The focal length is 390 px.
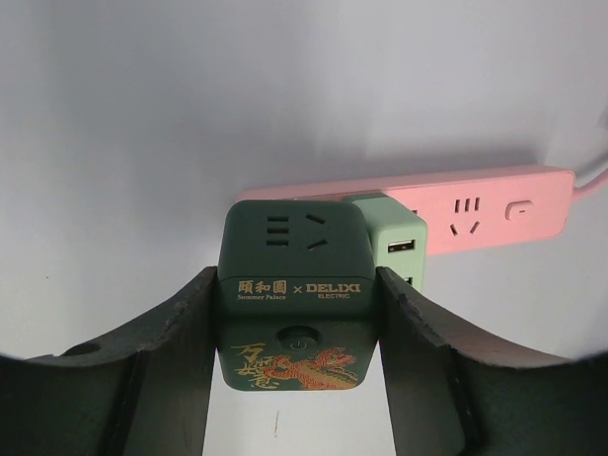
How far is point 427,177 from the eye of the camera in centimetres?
22.0

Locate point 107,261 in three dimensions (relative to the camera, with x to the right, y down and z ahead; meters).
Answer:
(-0.107, 0.018, 0.209)

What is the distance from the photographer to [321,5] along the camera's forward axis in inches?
7.41

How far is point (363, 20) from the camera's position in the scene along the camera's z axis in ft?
0.639

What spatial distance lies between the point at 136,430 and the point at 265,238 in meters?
0.076

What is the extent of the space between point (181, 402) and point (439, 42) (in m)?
0.210

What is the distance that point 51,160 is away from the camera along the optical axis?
186 millimetres

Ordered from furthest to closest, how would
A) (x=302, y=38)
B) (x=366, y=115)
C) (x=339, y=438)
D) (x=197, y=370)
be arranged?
(x=339, y=438) → (x=366, y=115) → (x=302, y=38) → (x=197, y=370)

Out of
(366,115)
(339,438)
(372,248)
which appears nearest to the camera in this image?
(372,248)

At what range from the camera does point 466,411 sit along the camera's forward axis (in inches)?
2.42

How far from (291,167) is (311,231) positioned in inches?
3.33

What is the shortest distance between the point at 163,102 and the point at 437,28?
14.8 centimetres

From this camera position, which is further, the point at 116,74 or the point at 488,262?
the point at 488,262

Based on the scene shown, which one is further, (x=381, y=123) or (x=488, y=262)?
(x=488, y=262)

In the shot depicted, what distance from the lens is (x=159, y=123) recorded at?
0.626 feet

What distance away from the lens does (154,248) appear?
0.696 ft

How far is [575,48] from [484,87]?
0.062m

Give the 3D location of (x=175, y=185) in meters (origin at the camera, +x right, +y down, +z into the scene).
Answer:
(-0.068, -0.023, 0.202)

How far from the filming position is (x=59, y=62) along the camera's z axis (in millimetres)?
173

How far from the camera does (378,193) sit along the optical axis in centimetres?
19.8

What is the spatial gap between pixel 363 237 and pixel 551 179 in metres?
0.151

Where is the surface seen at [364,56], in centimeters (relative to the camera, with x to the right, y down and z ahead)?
(3.2, -8.9, 20.1)
